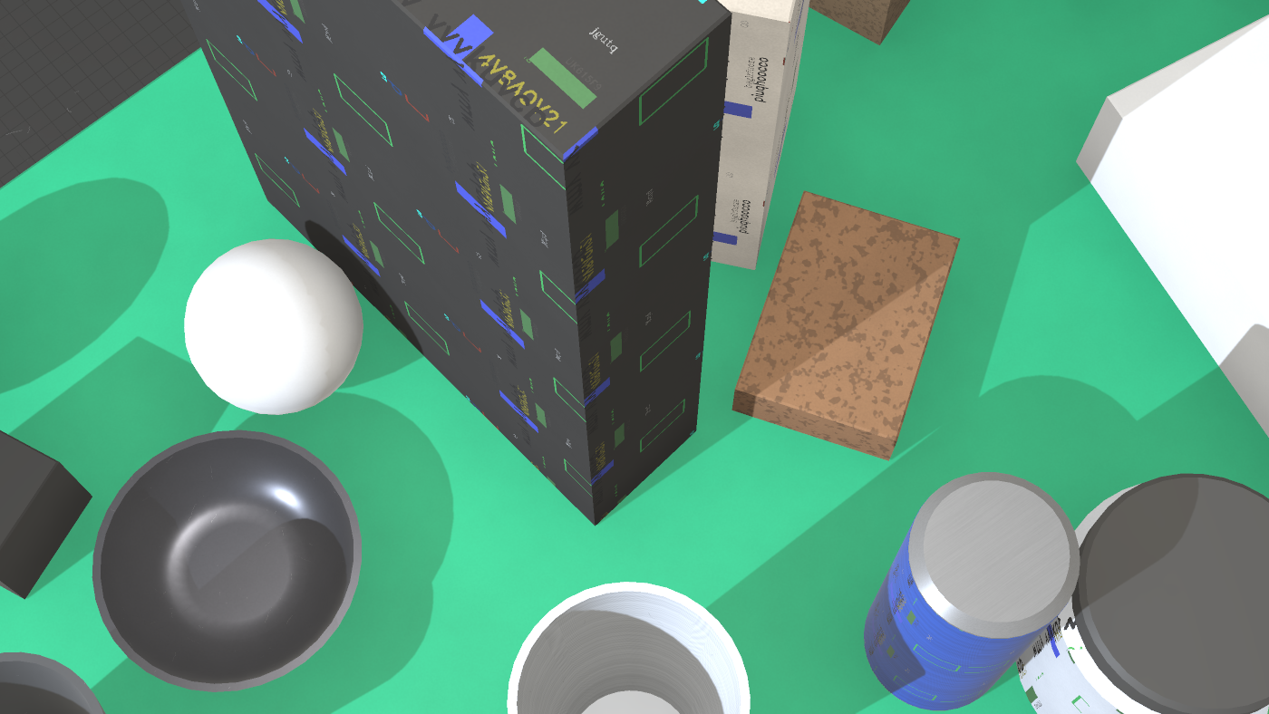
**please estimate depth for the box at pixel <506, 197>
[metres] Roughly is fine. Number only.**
0.49

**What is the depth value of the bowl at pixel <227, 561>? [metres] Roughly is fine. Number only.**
0.71

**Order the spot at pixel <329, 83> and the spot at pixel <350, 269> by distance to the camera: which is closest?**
spot at pixel <329, 83>

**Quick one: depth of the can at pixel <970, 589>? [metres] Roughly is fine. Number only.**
0.57

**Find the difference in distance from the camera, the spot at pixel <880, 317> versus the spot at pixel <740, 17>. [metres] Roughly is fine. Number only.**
0.14

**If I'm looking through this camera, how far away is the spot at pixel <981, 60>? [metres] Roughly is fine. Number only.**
0.79

